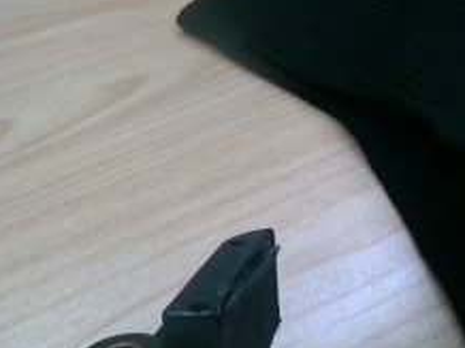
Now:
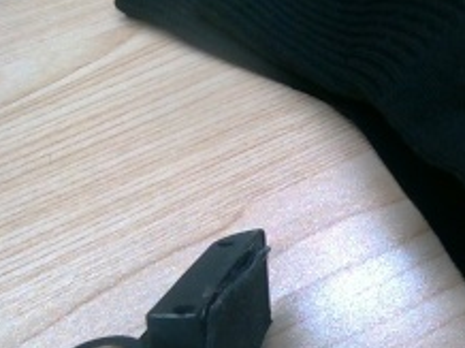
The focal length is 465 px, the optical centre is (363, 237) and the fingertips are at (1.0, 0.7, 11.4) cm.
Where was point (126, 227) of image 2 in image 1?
[135, 264]
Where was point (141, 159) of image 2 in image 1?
[147, 202]
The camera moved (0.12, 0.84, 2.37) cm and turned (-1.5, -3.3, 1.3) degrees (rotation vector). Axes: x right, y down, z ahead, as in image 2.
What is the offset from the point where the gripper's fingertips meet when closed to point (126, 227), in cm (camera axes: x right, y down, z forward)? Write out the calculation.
In image 1: (135, 264)
Lens distortion: small
Corrected for the turn = (135, 264) rotated by (1.5, 3.3, -1.3) degrees = (168, 256)
Shift in x = 168 − 126 = 42 px
Pixels from centre = 168 − 363 = -195 px
Depth = (focal length × move right − pixels from centre × move ahead) / shift = (465 × 0.12 − (-195) × 2.37) / 42 = (55.8 − (-462.15)) / 42 = 517.95 / 42 = 12.3 cm
Right of the camera = (x − centre x) × depth / focal length = (126 − 363) × 12.3 / 465 = -6.3 cm
Down from the camera = (y − centre y) × depth / focal length = (227 − 237) × 12.3 / 465 = -0.3 cm
Offset = (right, down, depth) − fingertips = (-6.3, -0.3, 12.3) − (1.0, 0.7, 11.4) = (-7.3, -1.0, 0.9) cm
Would the fingertips close on that exact spot? no
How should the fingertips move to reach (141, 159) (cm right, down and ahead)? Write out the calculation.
In image 1: (147, 202)
Lens distortion: small
Corrected for the turn = (147, 202) rotated by (1.5, 3.3, -1.3) degrees = (177, 195)
Shift in x = 177 − 141 = 36 px
Pixels from centre = 177 − 363 = -186 px
Depth = (focal length × move right − pixels from centre × move ahead) / shift = (465 × 0.12 − (-186) × 2.37) / 36 = (55.8 − (-440.82)) / 36 = 496.62 / 36 = 13.8 cm
Right of the camera = (x − centre x) × depth / focal length = (141 − 363) × 13.8 / 465 = -6.6 cm
Down from the camera = (y − centre y) × depth / focal length = (159 − 237) × 13.8 / 465 = -2.3 cm
Offset = (right, down, depth) − fingertips = (-6.6, -2.3, 13.8) − (1.0, 0.7, 11.4) = (-7.6, -3.0, 2.4) cm
Would the fingertips close on that exact spot? no
